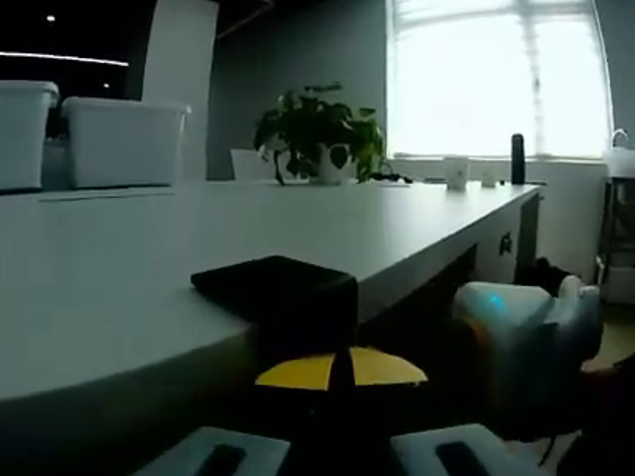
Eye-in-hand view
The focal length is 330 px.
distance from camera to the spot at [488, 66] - 1911 millimeters
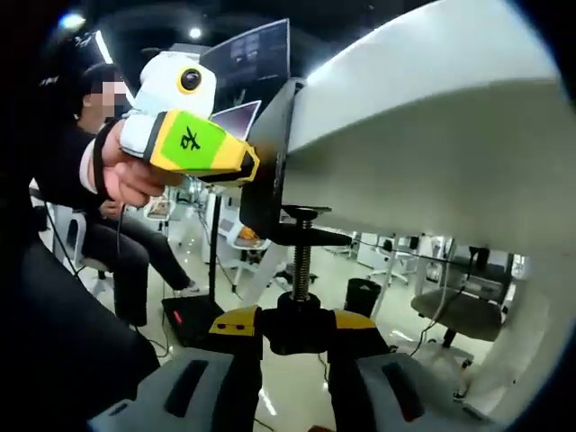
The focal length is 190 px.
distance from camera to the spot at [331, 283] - 2000 millimeters
